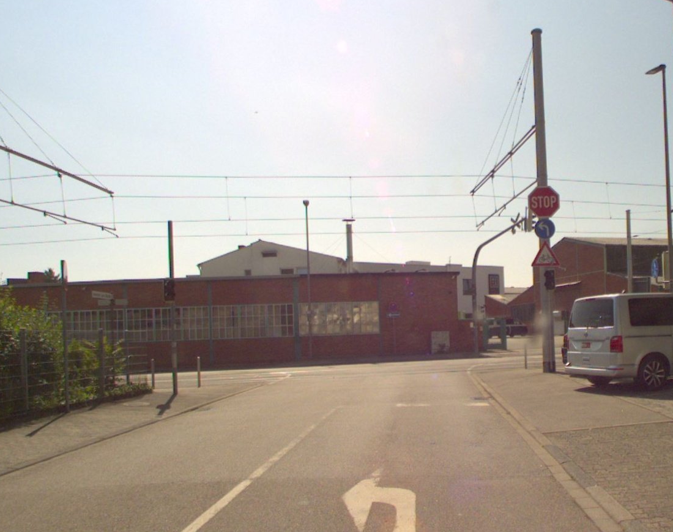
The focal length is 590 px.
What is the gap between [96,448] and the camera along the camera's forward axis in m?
8.87

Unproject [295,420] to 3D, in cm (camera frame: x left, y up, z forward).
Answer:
(66, -264, 1017)

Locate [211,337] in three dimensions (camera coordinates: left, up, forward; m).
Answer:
(7.21, -4.30, 36.64)

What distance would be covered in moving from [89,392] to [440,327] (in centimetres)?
2530

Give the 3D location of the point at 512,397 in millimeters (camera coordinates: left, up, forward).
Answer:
(-3754, -2734, 11998)

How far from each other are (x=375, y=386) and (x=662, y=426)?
30.7 ft

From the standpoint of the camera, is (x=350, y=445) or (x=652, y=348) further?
(x=652, y=348)

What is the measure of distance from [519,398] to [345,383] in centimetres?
709

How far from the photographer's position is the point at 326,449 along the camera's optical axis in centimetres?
734

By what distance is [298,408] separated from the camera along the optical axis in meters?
12.0

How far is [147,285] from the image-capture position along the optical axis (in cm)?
3740

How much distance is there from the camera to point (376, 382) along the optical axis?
56.8 ft

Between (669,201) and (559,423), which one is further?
(669,201)

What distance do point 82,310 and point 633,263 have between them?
40.3 meters

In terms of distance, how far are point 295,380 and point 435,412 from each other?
9737 millimetres

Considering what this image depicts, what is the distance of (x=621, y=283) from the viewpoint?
43.7 m

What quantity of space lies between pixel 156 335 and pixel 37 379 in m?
26.0

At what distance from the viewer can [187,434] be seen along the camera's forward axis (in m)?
9.62

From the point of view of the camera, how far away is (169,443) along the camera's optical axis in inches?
344

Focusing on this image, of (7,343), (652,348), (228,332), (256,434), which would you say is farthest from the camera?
(228,332)

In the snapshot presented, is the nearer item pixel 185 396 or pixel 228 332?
pixel 185 396

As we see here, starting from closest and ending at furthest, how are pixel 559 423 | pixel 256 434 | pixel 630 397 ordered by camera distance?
pixel 559 423, pixel 256 434, pixel 630 397

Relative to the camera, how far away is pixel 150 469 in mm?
6961
